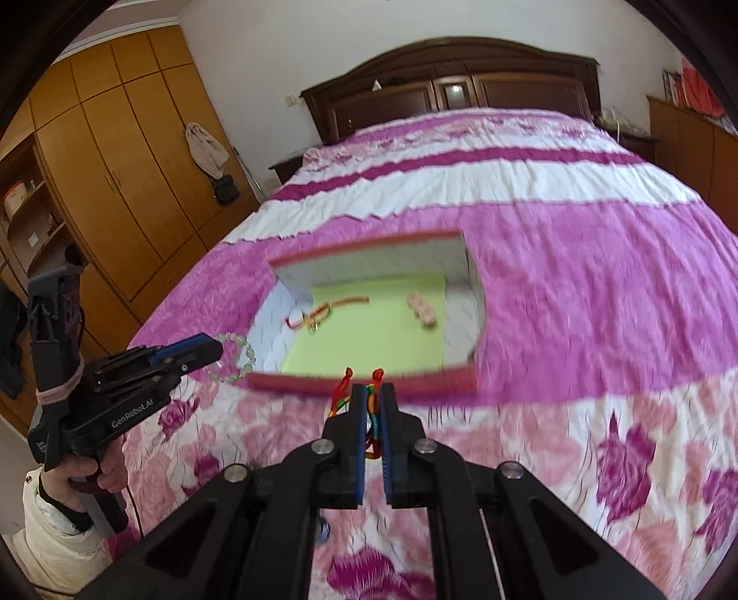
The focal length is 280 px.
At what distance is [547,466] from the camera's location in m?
0.166

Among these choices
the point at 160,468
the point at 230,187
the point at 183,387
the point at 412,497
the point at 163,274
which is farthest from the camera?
the point at 230,187

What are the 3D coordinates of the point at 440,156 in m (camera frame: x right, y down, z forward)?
(0.226, -0.520, 0.769)

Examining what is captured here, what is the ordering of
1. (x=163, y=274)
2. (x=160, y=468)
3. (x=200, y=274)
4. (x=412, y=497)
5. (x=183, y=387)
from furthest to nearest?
1. (x=163, y=274)
2. (x=200, y=274)
3. (x=183, y=387)
4. (x=160, y=468)
5. (x=412, y=497)

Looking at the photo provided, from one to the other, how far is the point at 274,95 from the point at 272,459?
2.360 metres

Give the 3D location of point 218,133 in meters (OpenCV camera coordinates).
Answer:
(-1.289, -1.598, 1.771)

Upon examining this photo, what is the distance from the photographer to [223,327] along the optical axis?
435 mm

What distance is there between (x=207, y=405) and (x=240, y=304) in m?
0.193

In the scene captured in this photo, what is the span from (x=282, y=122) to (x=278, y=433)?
2294 millimetres

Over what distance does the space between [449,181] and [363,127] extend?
1351 mm

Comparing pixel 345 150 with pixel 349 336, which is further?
pixel 345 150

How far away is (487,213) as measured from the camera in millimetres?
452

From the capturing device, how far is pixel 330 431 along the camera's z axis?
0.290ft

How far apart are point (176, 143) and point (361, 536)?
2447 millimetres

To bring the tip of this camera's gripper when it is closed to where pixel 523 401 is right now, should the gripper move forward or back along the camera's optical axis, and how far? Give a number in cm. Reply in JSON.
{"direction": "forward", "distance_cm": 8.4}

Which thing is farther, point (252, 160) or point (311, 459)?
point (252, 160)

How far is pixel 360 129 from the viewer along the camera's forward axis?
1564 millimetres

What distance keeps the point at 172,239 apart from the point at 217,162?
743 mm

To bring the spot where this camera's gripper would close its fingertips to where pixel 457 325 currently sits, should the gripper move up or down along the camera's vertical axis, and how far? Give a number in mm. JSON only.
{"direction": "up", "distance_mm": 32}

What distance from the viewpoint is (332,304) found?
395 mm

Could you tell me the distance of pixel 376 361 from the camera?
0.306 metres

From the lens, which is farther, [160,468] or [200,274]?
[200,274]

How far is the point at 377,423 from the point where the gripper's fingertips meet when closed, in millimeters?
22

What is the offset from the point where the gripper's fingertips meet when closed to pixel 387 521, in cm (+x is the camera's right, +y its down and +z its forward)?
(1.3, 12.0, 5.2)

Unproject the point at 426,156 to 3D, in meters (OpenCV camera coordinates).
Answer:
(0.193, -0.556, 0.829)

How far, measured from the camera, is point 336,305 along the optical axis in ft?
1.292

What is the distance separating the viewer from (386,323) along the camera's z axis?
340 millimetres
